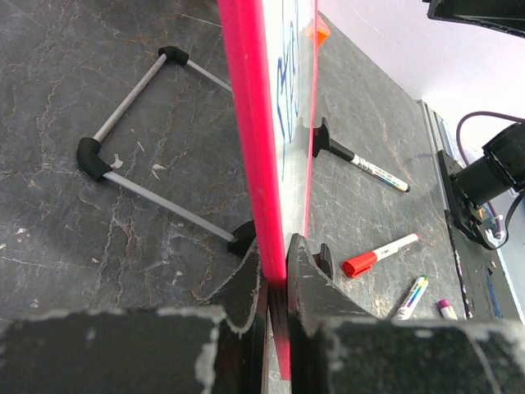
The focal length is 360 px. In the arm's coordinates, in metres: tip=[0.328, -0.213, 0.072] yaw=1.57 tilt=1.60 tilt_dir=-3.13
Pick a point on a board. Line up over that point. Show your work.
Board: pixel (272, 135)
Going straight down, the gripper lands at: (208, 305)
Gap right in the picture ~ -0.044 m, ignoring height (the point only appears right of the landing spot because of the viewpoint)
Gap up in the picture ~ -0.029 m, ignoring height (the point only appears above the landing spot because of the viewpoint)
Picture right, in the arm's axes = (cos(yaw), sin(yaw)) = (cos(1.57), sin(1.57)) = (0.001, 1.000)
Picture up, in the arm's axes = (-sin(yaw), cos(yaw)) = (-1.000, 0.001)
Move = gap right * picture right + gap up * picture up = -0.044 * (0.001, 1.000) + (-0.029) * (-1.000, 0.001) = (0.029, -0.044) m
New position = tip + move = (0.328, -0.213) + (0.029, -0.044) = (0.357, -0.257) m
Length of the move = sqrt(0.029**2 + (-0.044)**2) = 0.053 m
Lined up already (within 0.02 m)? 0.053 >= 0.02, so no
